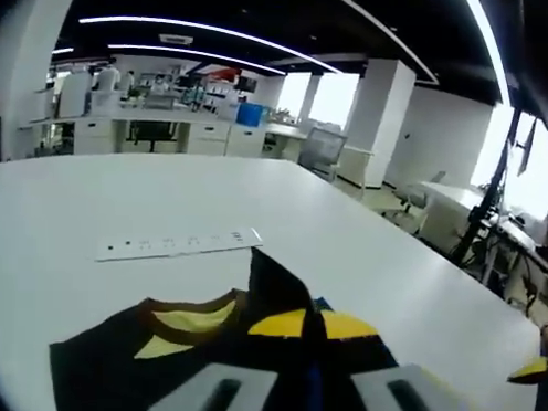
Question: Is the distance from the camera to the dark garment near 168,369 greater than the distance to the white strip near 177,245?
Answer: No.

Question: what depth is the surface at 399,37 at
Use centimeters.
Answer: About 260.1 centimeters.

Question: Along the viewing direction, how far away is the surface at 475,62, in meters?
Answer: About 2.128 meters.

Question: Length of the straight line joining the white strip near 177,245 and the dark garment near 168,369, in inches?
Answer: About 8.5 inches.

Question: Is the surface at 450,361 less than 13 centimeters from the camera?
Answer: No.

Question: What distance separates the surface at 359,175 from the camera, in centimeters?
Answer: About 396.7 centimeters.

